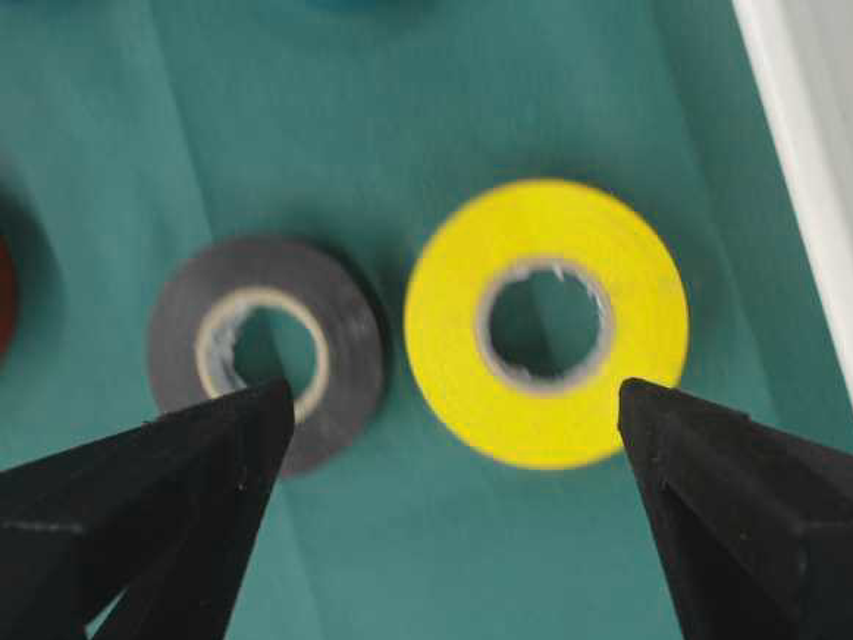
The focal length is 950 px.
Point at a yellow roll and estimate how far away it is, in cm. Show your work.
Location: (523, 228)
Edges: (450, 428), (637, 214)
Span in the image = √((637 - 450)² + (428 - 214)²) = 284 px
Actual span ≈ 7.5 cm
Distance = focal length × actual span / span in the image = 950 × 7.5 / 284 = 25.1 cm
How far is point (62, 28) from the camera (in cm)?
26.8
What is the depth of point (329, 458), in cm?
26.3
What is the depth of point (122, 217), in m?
0.275
